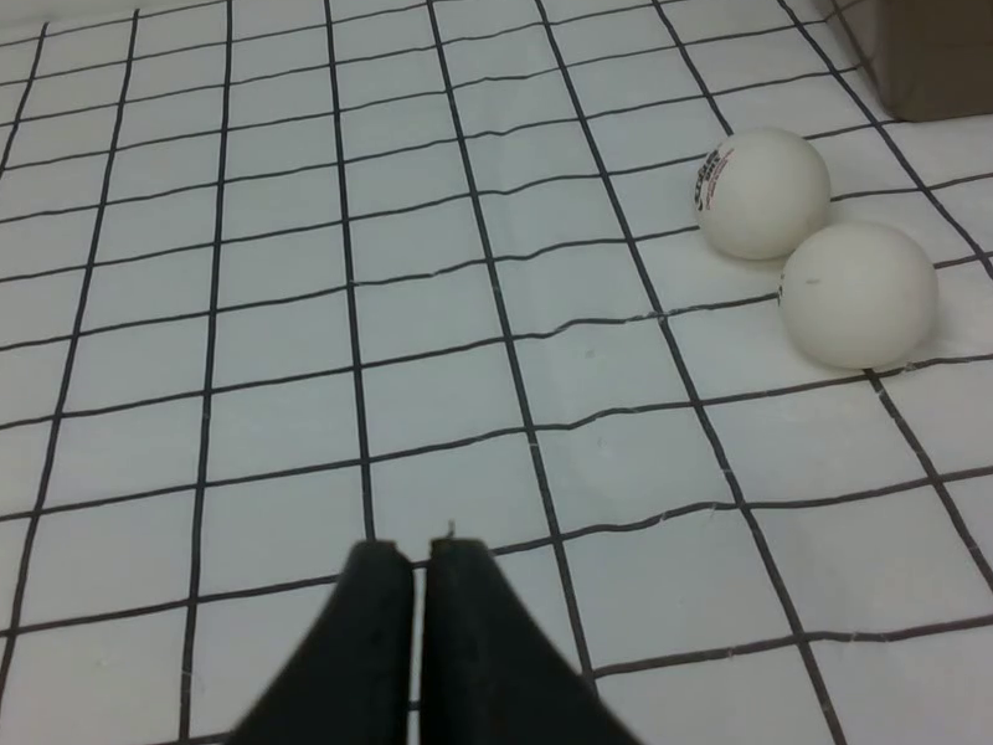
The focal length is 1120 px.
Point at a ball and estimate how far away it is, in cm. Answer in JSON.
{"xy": [761, 196], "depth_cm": 34.8}
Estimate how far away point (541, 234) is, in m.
0.40
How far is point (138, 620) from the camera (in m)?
0.30
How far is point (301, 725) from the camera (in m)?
0.08
